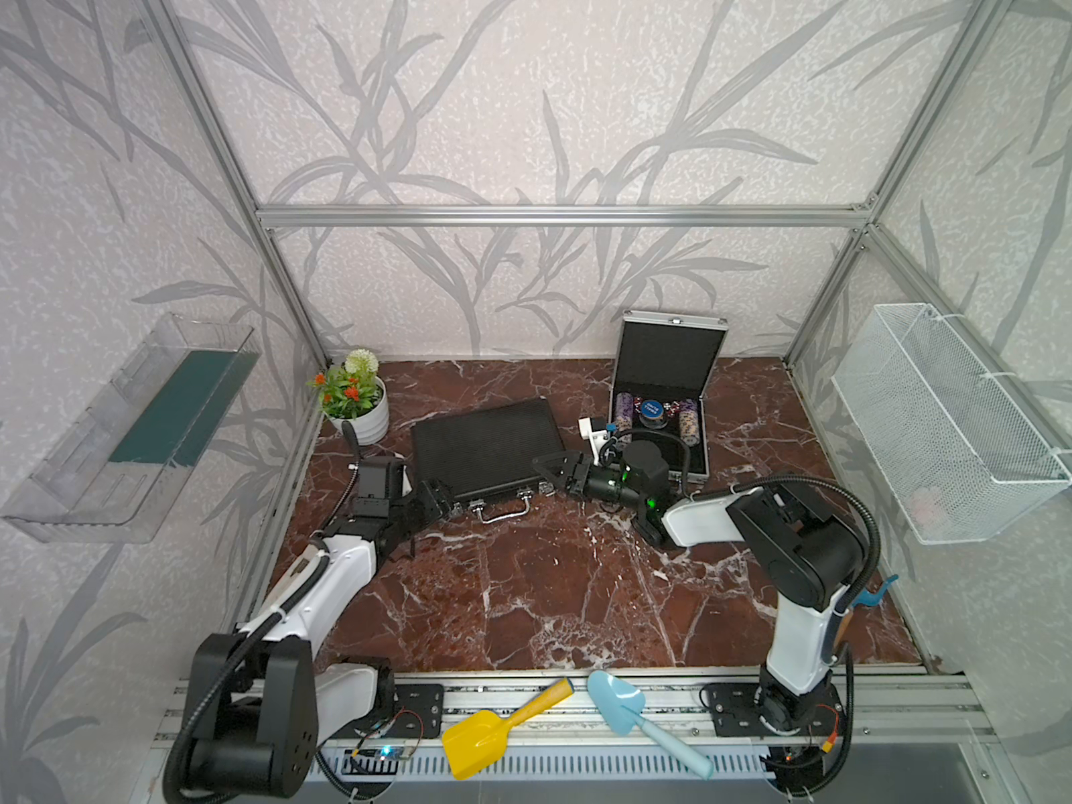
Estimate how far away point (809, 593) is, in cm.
50.1
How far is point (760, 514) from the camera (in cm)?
53.5
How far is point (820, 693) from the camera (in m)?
0.659
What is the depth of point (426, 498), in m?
0.796
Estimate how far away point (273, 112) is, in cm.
83.1
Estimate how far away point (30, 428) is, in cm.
55.9
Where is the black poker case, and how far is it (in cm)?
(496, 451), 100.1 cm
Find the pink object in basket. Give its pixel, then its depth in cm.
(921, 501), 75.3 cm
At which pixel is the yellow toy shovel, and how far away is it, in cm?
(475, 742), 72.0 cm
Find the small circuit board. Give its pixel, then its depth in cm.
(395, 751), 71.8 cm
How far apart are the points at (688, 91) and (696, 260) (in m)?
0.338
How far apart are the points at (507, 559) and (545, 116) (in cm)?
78.4
